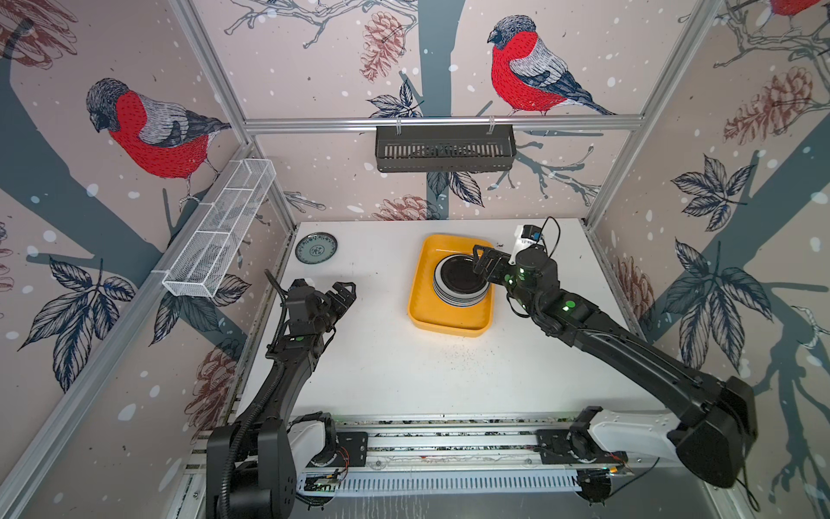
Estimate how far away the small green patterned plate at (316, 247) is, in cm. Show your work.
Physical size ≈ 15.3 cm
Endpoints: (295, 247), (336, 247)
Size in pixels = 336 - 295 = 41 px
Focal length ≈ 310 px
Depth = focal length * physical size / size in pixels = 310 * 15.3 / 41 = 115.7 cm
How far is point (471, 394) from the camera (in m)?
0.83
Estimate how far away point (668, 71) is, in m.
0.83
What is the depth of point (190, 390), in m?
0.76
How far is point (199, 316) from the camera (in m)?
0.79
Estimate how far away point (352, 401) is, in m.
0.82
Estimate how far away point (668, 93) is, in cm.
86.2
